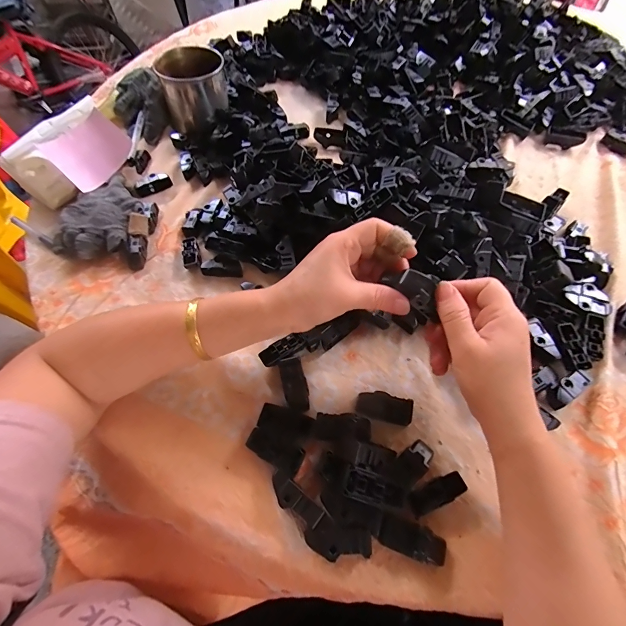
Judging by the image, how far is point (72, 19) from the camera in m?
1.612

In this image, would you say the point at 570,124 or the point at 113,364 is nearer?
the point at 113,364

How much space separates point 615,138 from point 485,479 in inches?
20.07

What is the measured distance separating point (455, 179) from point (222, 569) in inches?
17.88

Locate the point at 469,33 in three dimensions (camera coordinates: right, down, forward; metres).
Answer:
(0.263, -0.471, 0.568)

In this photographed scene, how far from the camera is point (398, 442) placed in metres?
0.305

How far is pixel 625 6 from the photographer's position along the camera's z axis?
65.45 inches

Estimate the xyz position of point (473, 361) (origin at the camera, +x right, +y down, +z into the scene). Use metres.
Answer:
(0.110, 0.033, 0.231)

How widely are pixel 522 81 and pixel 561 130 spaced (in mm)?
104

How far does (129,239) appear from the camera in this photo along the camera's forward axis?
1.311ft

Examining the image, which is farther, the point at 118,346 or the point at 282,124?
the point at 282,124

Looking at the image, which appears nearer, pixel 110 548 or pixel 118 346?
pixel 118 346

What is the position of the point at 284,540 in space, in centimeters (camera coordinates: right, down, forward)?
(-2.3, 18.1, 26.8)

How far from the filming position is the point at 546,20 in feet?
1.846

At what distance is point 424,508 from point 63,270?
0.460 meters

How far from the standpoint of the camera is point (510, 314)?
0.237 meters

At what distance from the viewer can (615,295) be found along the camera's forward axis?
35.6 cm

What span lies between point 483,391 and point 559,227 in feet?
0.950

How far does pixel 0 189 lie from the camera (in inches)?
40.36

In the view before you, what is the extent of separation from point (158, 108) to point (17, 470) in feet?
1.710

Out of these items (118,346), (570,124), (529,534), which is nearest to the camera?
(529,534)

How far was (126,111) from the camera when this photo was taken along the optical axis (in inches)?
21.08

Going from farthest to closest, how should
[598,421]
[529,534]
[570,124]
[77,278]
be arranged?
[570,124] → [77,278] → [598,421] → [529,534]
